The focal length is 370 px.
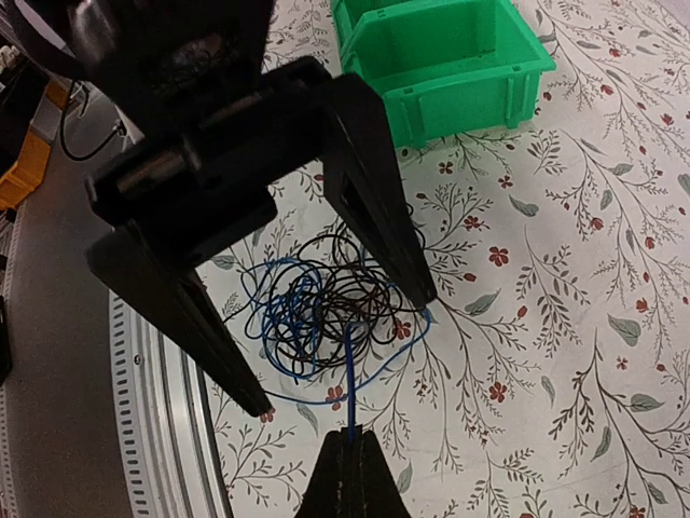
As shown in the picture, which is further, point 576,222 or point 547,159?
point 547,159

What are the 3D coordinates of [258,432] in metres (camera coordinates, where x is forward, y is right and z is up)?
(0.278, -0.074, -0.147)

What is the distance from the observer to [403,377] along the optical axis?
0.864ft

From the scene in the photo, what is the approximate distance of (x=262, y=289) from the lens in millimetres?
323

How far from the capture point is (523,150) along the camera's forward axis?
11.70 inches

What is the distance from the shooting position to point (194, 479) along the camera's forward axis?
276 millimetres

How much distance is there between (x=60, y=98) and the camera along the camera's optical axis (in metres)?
0.634

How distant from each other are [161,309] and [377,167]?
0.085m

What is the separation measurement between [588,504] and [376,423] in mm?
179

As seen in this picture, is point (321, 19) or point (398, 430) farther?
point (321, 19)

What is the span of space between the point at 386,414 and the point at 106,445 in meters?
0.316

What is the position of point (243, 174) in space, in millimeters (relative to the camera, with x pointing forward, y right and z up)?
(128, -37, 30)

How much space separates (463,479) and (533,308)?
0.138m

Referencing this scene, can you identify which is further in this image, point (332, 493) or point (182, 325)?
point (182, 325)

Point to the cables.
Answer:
(318, 313)

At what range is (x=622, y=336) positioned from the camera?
222 mm

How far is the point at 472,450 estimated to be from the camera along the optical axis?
229mm

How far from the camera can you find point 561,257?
10.13 inches
